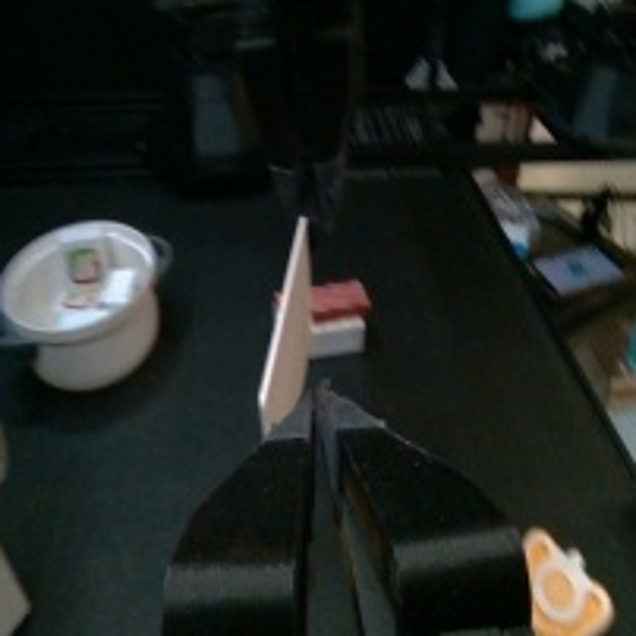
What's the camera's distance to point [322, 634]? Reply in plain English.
Point [322, 634] sits about 11.0 inches away.
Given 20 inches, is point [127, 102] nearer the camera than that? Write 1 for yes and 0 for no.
0
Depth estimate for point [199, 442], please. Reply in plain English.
Point [199, 442] sits about 14.4 inches away.
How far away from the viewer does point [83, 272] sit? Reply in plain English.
It's 16.9 inches away.
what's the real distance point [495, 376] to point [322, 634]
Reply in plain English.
Just about 8.5 inches.
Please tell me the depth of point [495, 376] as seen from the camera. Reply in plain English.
It's 15.9 inches away.
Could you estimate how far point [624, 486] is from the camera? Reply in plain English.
Roughly 13.5 inches from the viewpoint.
